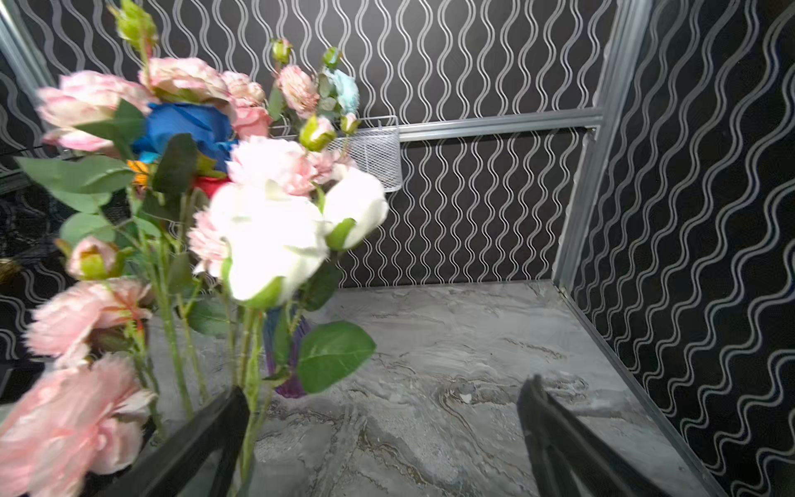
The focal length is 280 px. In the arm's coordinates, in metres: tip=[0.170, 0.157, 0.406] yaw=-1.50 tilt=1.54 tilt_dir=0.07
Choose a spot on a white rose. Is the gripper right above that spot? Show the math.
White rose: pixel (354, 199)
Spot straight below the gripper: below the picture
Error right in the picture ≈ -0.015 m
Error up in the picture ≈ 0.120 m
Picture right, in the arm's axes = (cos(yaw), sin(yaw)) = (cos(-1.50), sin(-1.50)) = (0.071, -0.997)
Picture up, in the arm's axes = (-sin(yaw), cos(yaw)) = (0.997, 0.071)
Move = error right × picture right + error up × picture up = -0.015 × (0.071, -0.997) + 0.120 × (0.997, 0.071) = (0.119, 0.023) m
New position = tip + move = (0.170, 0.157) + (0.119, 0.023) = (0.289, 0.180) m
Length of the move = √(0.119² + 0.023²) = 0.121 m
Lined up (within 0.02 m)? 0.121 ≥ 0.02, so no
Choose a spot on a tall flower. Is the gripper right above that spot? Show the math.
Tall flower: pixel (84, 100)
Spot straight below the gripper: below the picture
Error right in the picture ≈ -0.196 m
Error up in the picture ≈ 0.157 m
Picture right, in the arm's axes = (cos(yaw), sin(yaw)) = (cos(-1.50), sin(-1.50)) = (0.071, -0.997)
Picture up, in the arm's axes = (-sin(yaw), cos(yaw)) = (0.997, 0.071)
Move = error right × picture right + error up × picture up = -0.196 × (0.071, -0.997) + 0.157 × (0.997, 0.071) = (0.143, 0.207) m
New position = tip + move = (0.170, 0.157) + (0.143, 0.207) = (0.313, 0.364) m
Length of the move = √(0.143² + 0.207²) = 0.252 m
Lined up (within 0.02 m)? 0.252 ≥ 0.02, so no
